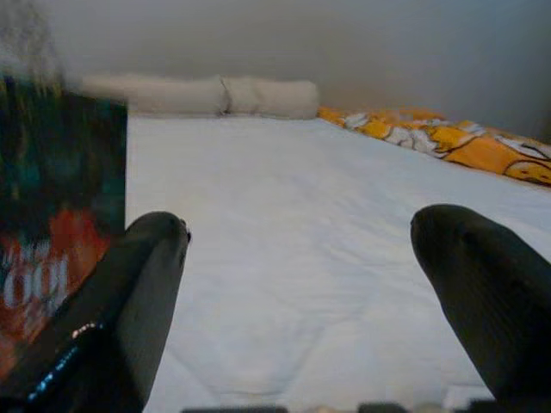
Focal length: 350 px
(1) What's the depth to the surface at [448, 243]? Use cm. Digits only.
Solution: 8
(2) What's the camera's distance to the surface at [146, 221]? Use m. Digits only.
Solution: 0.09
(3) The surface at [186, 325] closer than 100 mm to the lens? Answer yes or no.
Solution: no
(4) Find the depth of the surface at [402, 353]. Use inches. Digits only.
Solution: 12
